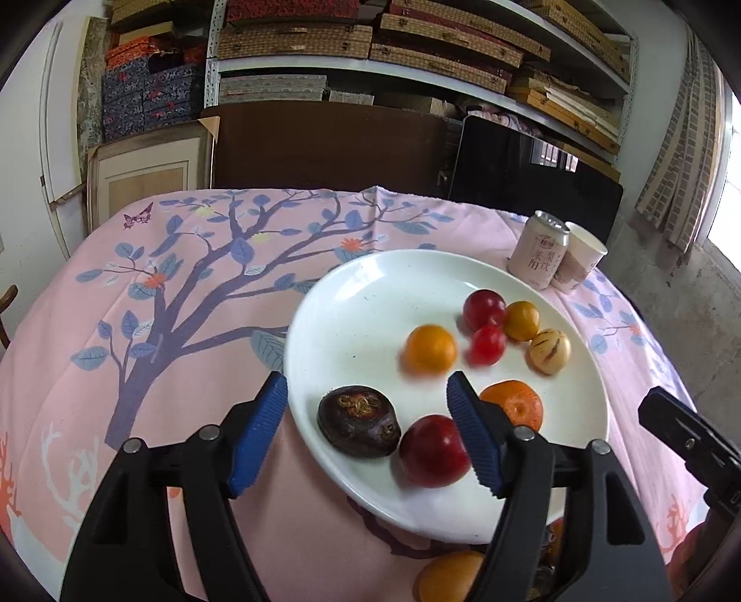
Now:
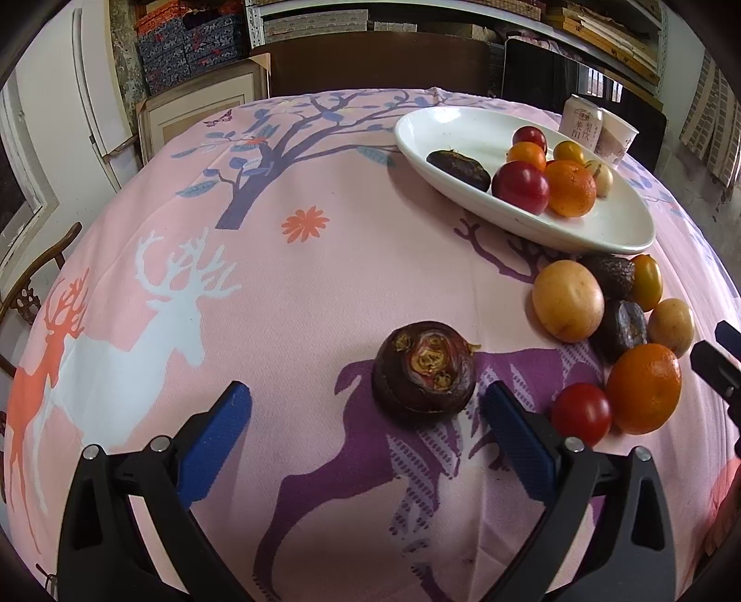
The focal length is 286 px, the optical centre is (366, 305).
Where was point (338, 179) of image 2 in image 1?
[221, 400]
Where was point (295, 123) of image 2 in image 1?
[198, 262]
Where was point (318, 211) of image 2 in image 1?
hidden
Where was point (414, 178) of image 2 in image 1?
hidden
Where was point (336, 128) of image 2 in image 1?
[240, 280]
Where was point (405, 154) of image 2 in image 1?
[289, 407]
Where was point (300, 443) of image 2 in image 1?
out of view
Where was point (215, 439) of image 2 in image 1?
on the gripper
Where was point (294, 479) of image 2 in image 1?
out of view
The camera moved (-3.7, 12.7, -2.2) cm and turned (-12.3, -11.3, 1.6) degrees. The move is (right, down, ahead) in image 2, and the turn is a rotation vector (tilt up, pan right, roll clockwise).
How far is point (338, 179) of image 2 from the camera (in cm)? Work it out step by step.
In image 1: (221, 400)
Lens distortion: too large to triangulate
Depth ≈ 21.2 cm
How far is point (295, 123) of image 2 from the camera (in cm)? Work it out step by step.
In image 1: (198, 262)
Lens distortion: too large to triangulate
Depth ≈ 30.3 cm
